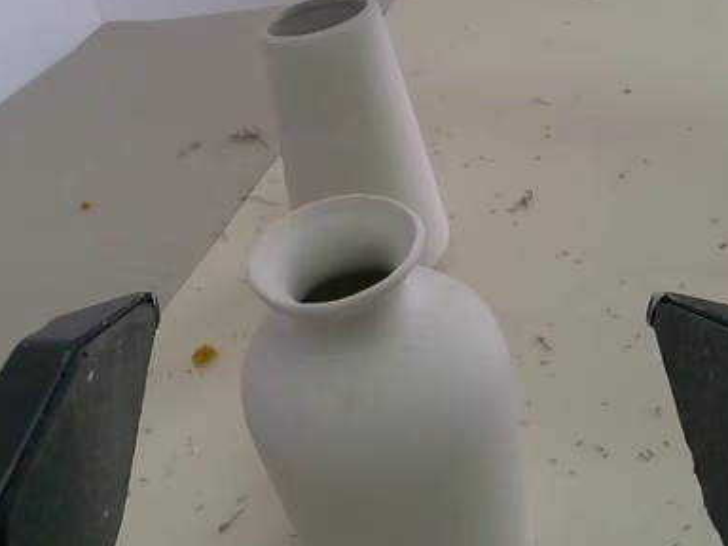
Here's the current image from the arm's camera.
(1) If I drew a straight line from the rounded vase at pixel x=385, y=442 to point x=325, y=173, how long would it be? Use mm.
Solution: Roughly 184 millimetres
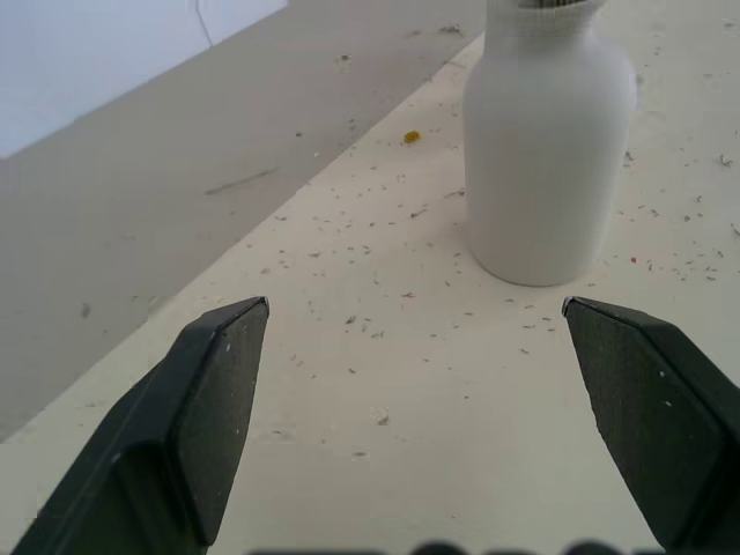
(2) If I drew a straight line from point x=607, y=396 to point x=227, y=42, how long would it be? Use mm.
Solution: Roughly 755 millimetres
